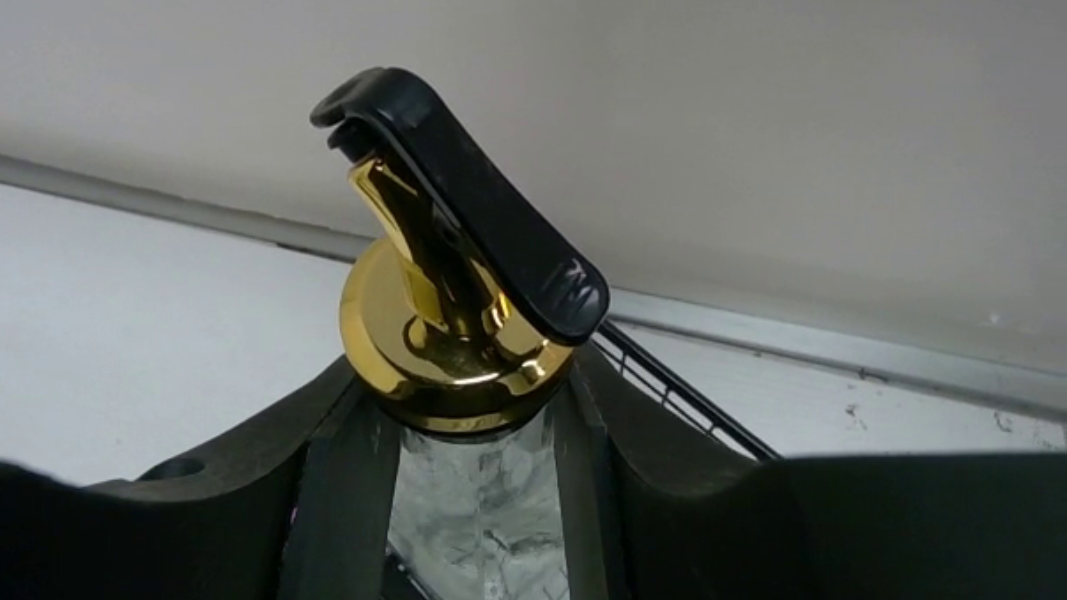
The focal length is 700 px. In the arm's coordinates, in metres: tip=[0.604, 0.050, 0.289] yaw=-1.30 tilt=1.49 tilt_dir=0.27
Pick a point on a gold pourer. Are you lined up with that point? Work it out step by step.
Gold pourer: pixel (443, 344)
Spot straight below the gripper: (511, 570)
Error right in the picture ≈ -0.002 m
Error up in the picture ≈ -0.025 m, after correcting for the viewing angle (in raw pixels, the point is above the landing spot)
Picture right, in the arm's axes = (cos(yaw), sin(yaw)) = (cos(-1.30), sin(-1.30)) = (0.267, -0.964)
Picture up, in the arm's axes = (-sin(yaw), cos(yaw)) = (0.964, 0.267)
Move = error right * picture right + error up * picture up = -0.002 * (0.267, -0.964) + (-0.025) * (0.964, 0.267) = (-0.025, -0.005) m
Target = tip + move = (0.604, 0.050) + (-0.025, -0.005) = (0.579, 0.045) m
Distance to move = sqrt((-0.025)^2 + (-0.005)^2) = 0.025 m
Lined up (within 0.02 m)? 0.025 >= 0.02, so no
